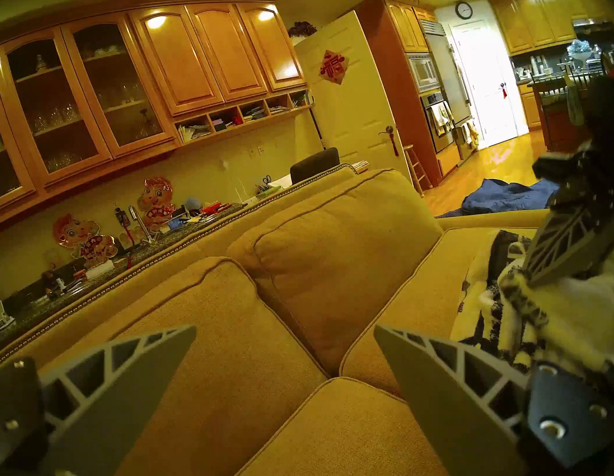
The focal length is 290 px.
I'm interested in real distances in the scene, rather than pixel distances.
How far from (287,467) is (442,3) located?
5.616 m

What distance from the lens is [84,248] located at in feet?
5.138

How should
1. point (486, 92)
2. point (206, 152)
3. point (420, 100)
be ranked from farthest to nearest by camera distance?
1. point (486, 92)
2. point (420, 100)
3. point (206, 152)

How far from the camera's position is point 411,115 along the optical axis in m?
3.316

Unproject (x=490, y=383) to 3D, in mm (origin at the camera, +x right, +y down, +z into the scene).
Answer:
(49, 38, 68)

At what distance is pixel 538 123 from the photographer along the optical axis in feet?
13.722

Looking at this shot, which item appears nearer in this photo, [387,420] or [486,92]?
[387,420]

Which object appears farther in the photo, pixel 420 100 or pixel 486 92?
pixel 486 92

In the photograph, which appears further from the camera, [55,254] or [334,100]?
[334,100]

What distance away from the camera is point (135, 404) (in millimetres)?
70

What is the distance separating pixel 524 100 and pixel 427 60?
213.4 cm

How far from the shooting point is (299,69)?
2478 millimetres

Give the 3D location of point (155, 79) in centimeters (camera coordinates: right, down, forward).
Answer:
(-94.2, -101.6, 163.5)

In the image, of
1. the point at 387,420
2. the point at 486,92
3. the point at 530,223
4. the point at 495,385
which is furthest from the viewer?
the point at 486,92

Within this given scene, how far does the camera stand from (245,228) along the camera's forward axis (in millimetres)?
755

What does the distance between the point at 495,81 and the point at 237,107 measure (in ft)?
14.548

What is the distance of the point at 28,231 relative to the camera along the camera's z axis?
4.486ft

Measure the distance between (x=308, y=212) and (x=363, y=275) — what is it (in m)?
0.199

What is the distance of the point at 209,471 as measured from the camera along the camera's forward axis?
13.13 inches

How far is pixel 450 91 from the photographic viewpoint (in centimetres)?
383.2

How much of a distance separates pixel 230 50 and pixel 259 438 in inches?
94.74

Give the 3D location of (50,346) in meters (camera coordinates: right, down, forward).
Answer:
(-0.496, 0.209, 0.441)

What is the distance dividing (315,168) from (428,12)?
13.351 feet
